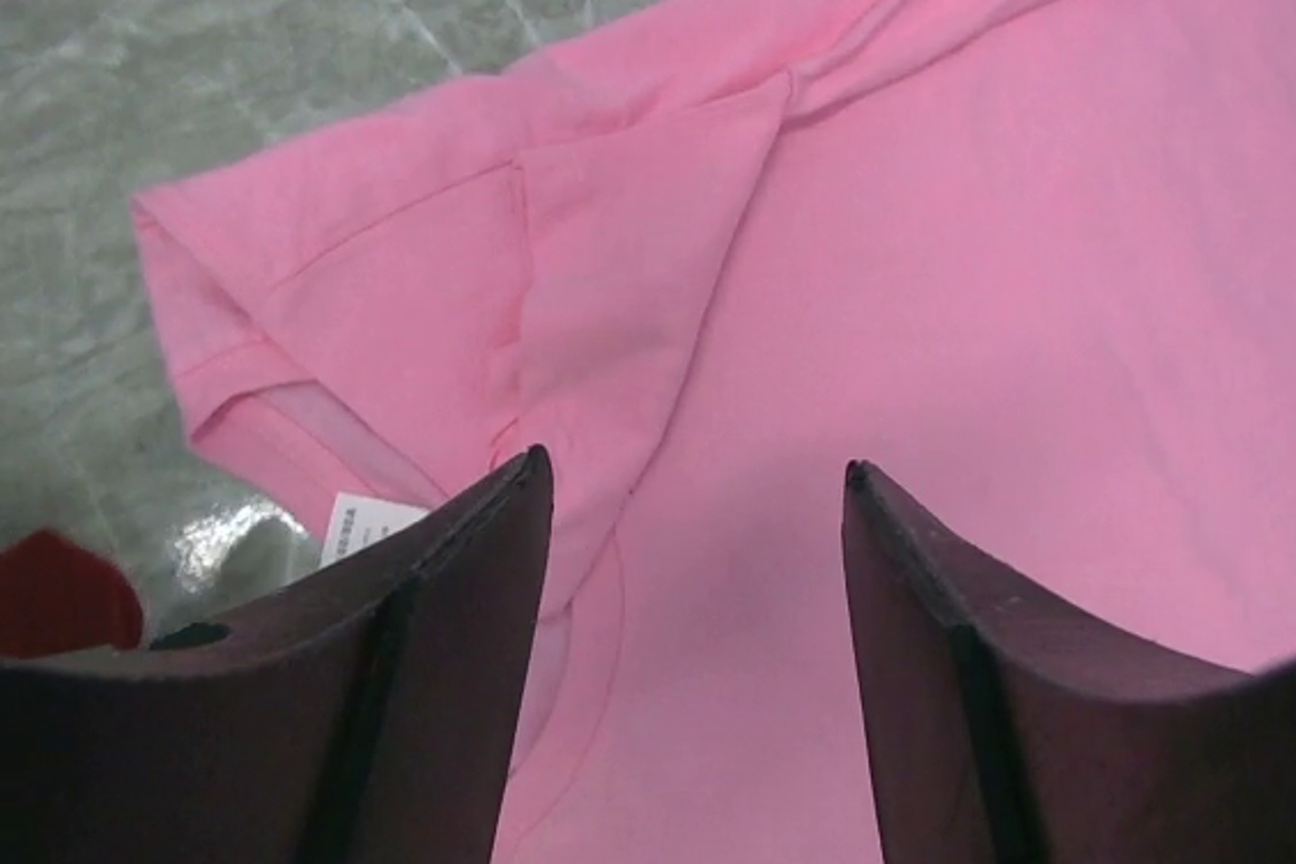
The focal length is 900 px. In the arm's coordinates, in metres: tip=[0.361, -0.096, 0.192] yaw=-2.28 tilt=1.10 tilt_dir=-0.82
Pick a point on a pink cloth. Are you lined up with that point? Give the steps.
Pink cloth: pixel (1044, 194)
Spot straight below the gripper: (613, 518)
Error right in the picture ≈ 0.173 m
Error up in the picture ≈ 0.136 m
Picture right, in the arm's axes = (cos(yaw), sin(yaw)) = (cos(-2.28), sin(-2.28)) = (-0.651, -0.759)
Picture up, in the arm's axes = (-sin(yaw), cos(yaw)) = (0.759, -0.651)
Move = error right * picture right + error up * picture up = 0.173 * (-0.651, -0.759) + 0.136 * (0.759, -0.651) = (-0.009, -0.220) m
Target = tip + move = (0.361, -0.096) + (-0.009, -0.220) = (0.352, -0.316) m
Length of the move = sqrt((-0.009)^2 + (-0.220)^2) = 0.220 m
Lined up (within 0.02 m)? 0.220 >= 0.02, so no
